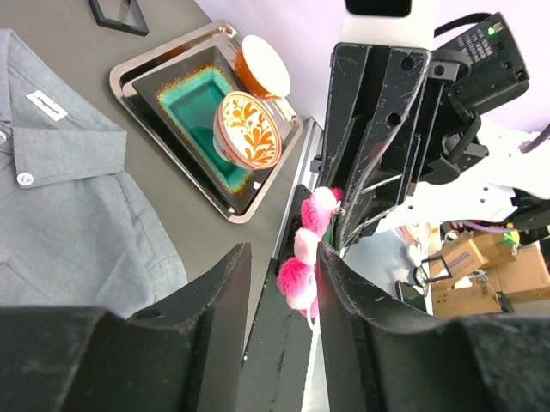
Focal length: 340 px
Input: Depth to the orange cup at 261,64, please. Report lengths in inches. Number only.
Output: 22.8
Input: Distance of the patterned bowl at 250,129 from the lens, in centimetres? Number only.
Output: 51.8
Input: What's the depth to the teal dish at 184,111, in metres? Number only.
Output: 0.462
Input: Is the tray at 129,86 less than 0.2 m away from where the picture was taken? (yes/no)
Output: No.
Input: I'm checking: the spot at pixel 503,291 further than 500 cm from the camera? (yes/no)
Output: No.
